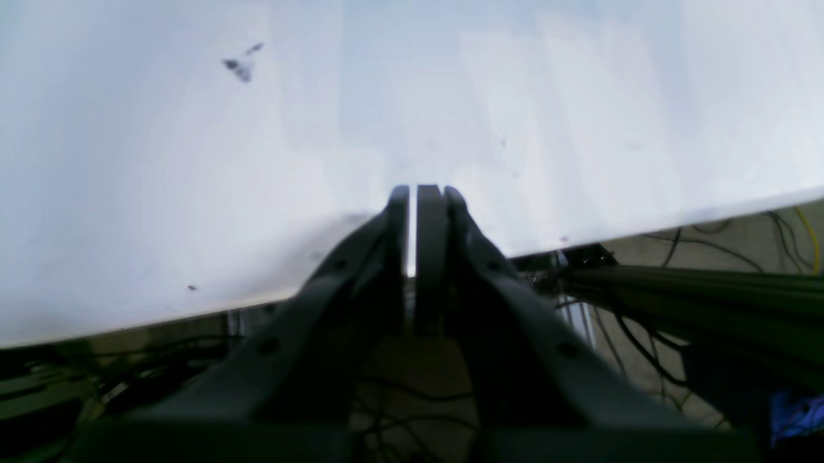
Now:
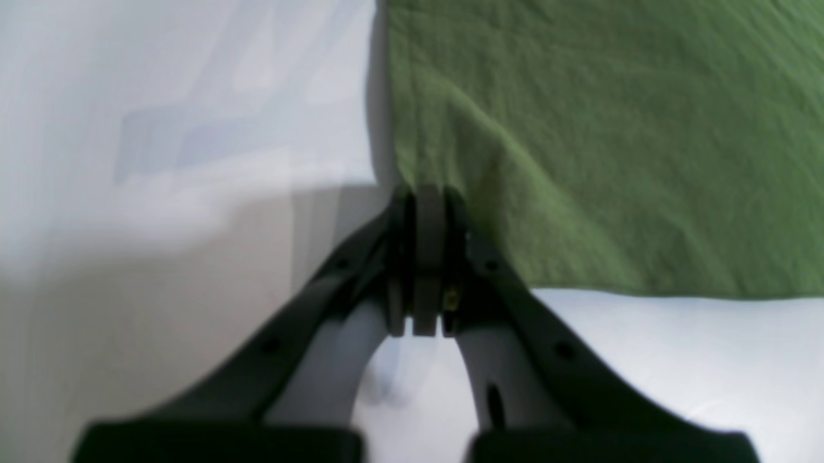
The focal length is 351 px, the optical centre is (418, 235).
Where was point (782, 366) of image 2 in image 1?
out of view
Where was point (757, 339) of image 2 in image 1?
out of view
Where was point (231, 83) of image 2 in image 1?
out of view
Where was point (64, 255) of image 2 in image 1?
out of view
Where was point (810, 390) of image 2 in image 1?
out of view
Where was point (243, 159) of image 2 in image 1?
out of view
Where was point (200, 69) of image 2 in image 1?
out of view
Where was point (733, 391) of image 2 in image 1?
out of view
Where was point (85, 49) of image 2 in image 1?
out of view
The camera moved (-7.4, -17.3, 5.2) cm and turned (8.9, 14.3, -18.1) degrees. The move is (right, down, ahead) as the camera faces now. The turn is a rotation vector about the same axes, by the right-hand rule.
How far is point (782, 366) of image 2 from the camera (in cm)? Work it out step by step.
In image 1: out of view, so can't triangulate
Depth by eye ~ 13.0 cm
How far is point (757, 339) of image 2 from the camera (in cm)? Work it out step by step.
In image 1: out of view, so can't triangulate
Depth by eye ~ 13.2 cm
